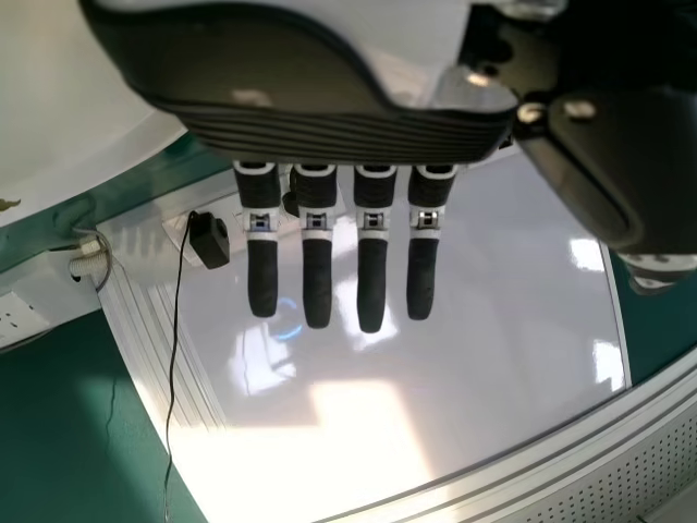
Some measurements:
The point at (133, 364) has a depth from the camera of 54.1 cm.
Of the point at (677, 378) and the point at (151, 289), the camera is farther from the point at (677, 378).
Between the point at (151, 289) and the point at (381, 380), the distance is 34.3 cm.
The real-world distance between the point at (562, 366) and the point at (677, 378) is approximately 30.0 cm.
